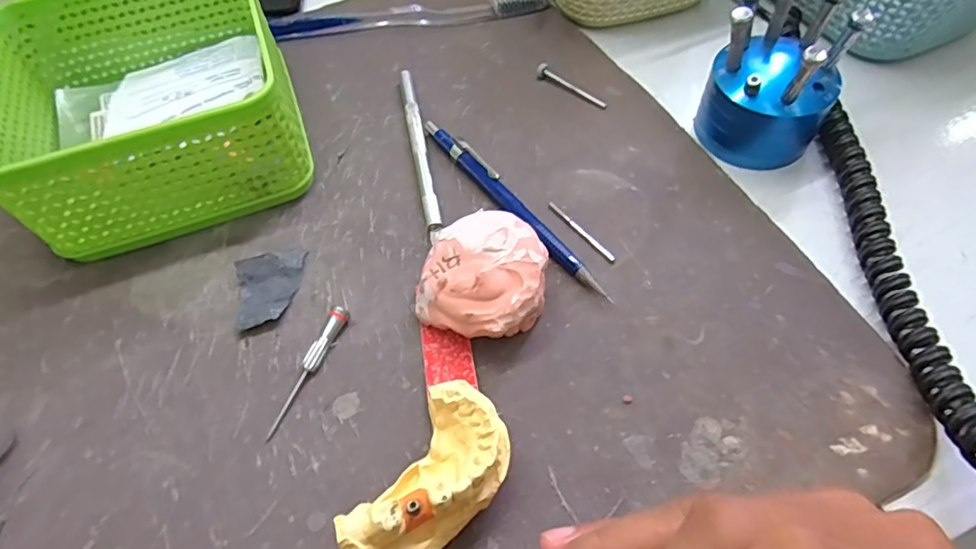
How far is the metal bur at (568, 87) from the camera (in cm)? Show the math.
Edges: (538, 65), (604, 109)
Physical span across the line of sight: about 4.5 cm
Span in pixels = sqrt((604 - 538)^2 + (109 - 65)^2) = 79 px
Focal length: about 560 px
Distance = focal length * physical span / span in pixels = 560 * 4.5 / 79 = 31.9 cm
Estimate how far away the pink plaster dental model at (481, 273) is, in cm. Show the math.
Edges: (415, 288), (545, 288)
Physical span across the line of sight: about 5.6 cm
Span in pixels = 545 - 415 = 130 px
Distance = focal length * physical span / span in pixels = 560 * 5.6 / 130 = 24.1 cm
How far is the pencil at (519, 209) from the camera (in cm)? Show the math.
Edges: (431, 121), (607, 300)
Physical span across the line of sight: about 12.2 cm
Span in pixels = sqrt((607 - 431)^2 + (300 - 121)^2) = 251 px
Distance = focal length * physical span / span in pixels = 560 * 12.2 / 251 = 27.2 cm
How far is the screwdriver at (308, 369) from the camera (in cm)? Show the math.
Edges: (347, 310), (265, 440)
Physical span across the line of sight: about 6.3 cm
Span in pixels = sqrt((347 - 265)^2 + (440 - 310)^2) = 154 px
Distance = focal length * physical span / span in pixels = 560 * 6.3 / 154 = 22.9 cm
